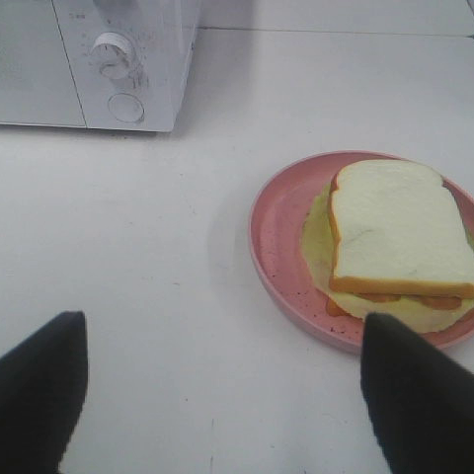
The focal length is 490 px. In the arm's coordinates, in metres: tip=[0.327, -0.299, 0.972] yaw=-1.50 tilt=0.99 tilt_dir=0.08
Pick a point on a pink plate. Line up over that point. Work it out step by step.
Pink plate: pixel (276, 212)
Where the gripper would land: below the image
Offset right in the image: about 0.053 m
Offset up in the image: about 0.227 m
Image right, in the arm's axes = (cos(yaw), sin(yaw)) = (cos(-1.50), sin(-1.50)) = (0.071, -0.997)
Image up, in the arm's axes = (-sin(yaw), cos(yaw)) = (0.997, 0.071)
Move = offset right * image right + offset up * image up = 0.053 * (0.071, -0.997) + 0.227 * (0.997, 0.071) = (0.230, -0.037) m
Target = tip + move = (0.327, -0.299) + (0.230, -0.037) = (0.557, -0.336) m
Length of the move = sqrt(0.230^2 + (-0.037)^2) = 0.233 m
Lined up already (within 0.02 m)? 0.233 >= 0.02, so no
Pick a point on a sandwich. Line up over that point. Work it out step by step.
Sandwich: pixel (401, 237)
Where the gripper would land: below the image
Offset right in the image: about 0.141 m
Offset up in the image: about 0.166 m
Image right, in the arm's axes = (cos(yaw), sin(yaw)) = (cos(-1.50), sin(-1.50)) = (0.071, -0.997)
Image up, in the arm's axes = (-sin(yaw), cos(yaw)) = (0.997, 0.071)
Move = offset right * image right + offset up * image up = 0.141 * (0.071, -0.997) + 0.166 * (0.997, 0.071) = (0.176, -0.129) m
Target = tip + move = (0.327, -0.299) + (0.176, -0.129) = (0.503, -0.428) m
Length of the move = sqrt(0.176^2 + (-0.129)^2) = 0.218 m
Lined up already (within 0.02 m)? 0.218 >= 0.02, so no
